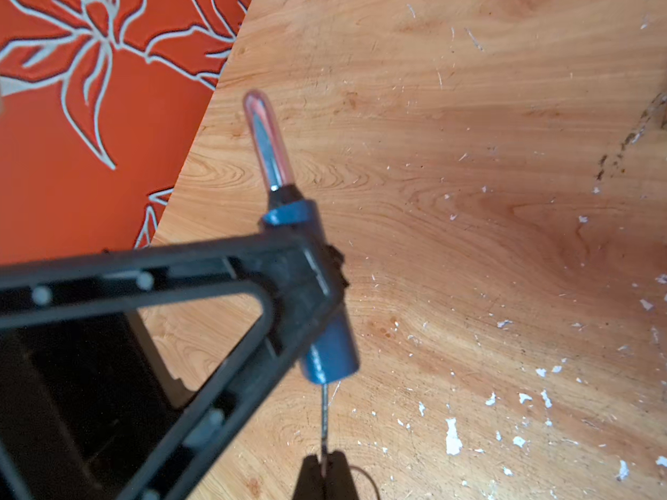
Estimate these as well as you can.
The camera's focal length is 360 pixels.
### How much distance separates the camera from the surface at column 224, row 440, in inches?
2.4 in, roughly.

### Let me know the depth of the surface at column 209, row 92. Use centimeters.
Somewhere near 61.8 cm.

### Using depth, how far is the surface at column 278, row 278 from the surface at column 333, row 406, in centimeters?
Just about 23.8 cm.

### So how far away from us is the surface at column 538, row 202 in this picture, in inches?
Looks like 9.5 in.

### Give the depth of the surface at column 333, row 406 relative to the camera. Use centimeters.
Estimated at 27.7 cm.

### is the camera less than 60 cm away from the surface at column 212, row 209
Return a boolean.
True

